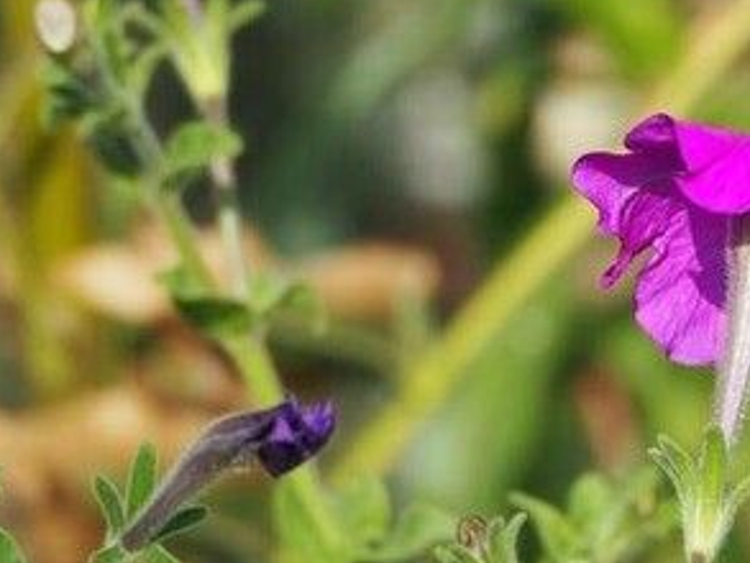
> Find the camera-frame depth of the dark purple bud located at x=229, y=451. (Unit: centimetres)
55.8 cm
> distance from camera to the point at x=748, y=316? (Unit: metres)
0.580 m
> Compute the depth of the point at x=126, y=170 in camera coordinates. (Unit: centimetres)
66.7 cm
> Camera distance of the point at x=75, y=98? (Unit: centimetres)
65.0 cm
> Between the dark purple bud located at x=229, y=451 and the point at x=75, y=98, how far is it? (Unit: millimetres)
108 mm
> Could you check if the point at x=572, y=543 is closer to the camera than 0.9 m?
yes
